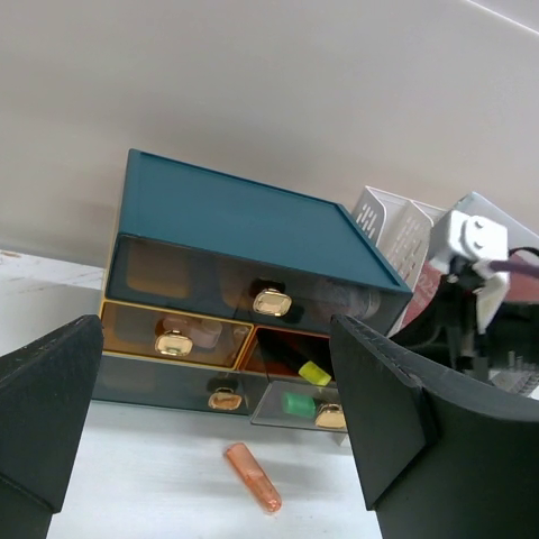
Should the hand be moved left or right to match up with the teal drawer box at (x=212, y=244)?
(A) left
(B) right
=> A
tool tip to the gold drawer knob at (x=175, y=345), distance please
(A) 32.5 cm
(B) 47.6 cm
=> A
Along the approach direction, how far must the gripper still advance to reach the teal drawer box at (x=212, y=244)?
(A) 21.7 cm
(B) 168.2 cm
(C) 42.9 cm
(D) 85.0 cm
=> A
